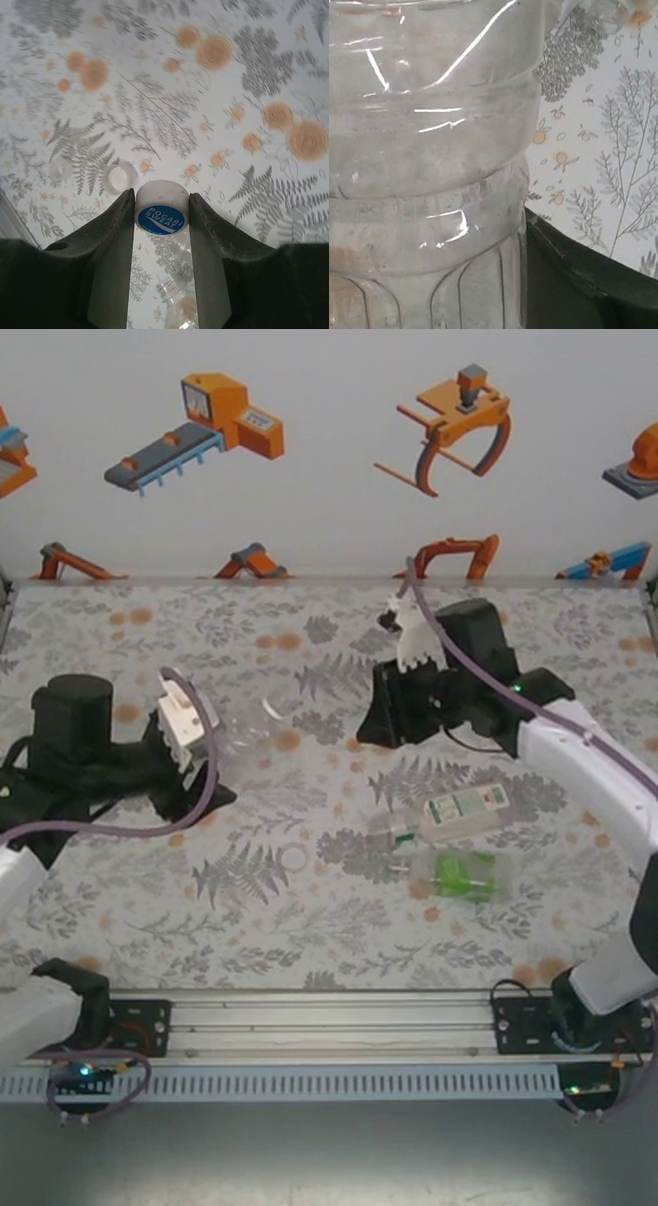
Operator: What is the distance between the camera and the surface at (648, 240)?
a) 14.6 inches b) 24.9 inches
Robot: a
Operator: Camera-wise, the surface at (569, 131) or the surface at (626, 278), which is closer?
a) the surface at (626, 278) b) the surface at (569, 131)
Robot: a
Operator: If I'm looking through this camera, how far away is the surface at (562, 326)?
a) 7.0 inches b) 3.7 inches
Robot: b
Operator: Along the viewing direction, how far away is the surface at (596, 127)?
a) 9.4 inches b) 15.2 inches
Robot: b
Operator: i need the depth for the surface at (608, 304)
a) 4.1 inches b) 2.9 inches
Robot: b
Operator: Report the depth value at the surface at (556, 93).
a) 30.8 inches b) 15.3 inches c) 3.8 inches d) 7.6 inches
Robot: b
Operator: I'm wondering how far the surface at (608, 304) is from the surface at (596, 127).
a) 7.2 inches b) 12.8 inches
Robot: b
